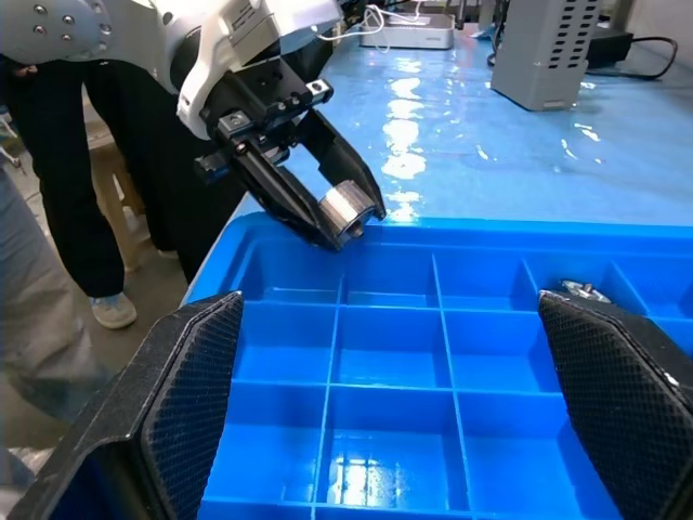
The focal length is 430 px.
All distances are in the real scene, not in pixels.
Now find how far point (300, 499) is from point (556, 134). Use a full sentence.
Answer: Point (556, 134) and point (300, 499) are 0.509 m apart.
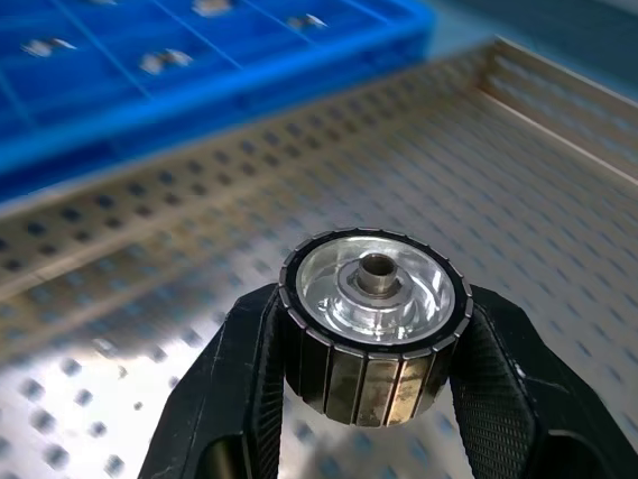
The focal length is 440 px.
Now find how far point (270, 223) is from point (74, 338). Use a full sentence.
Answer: Point (74, 338) and point (270, 223) are 0.102 m apart.
